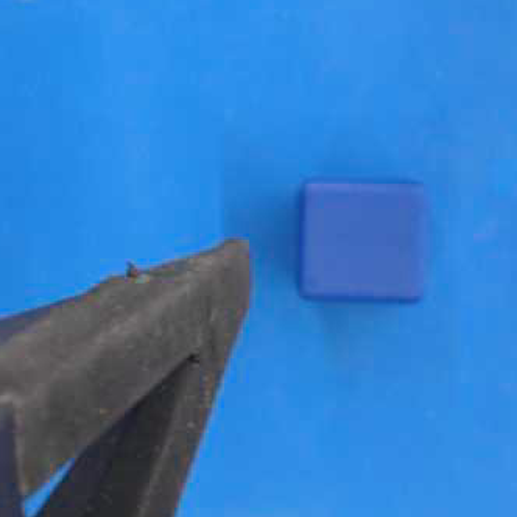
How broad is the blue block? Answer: 1.5 inches
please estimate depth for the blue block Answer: 11.7 inches
